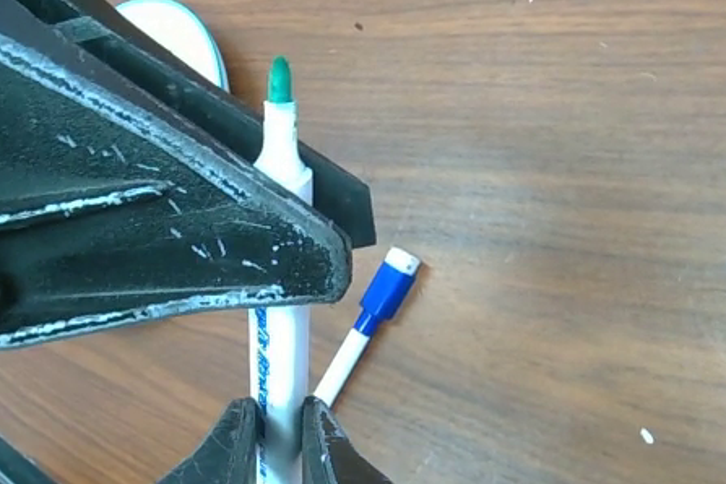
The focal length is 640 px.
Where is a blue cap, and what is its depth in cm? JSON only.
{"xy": [390, 286], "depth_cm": 27.7}
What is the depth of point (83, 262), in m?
0.124
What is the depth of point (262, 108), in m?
0.351
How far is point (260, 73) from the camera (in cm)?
35.6
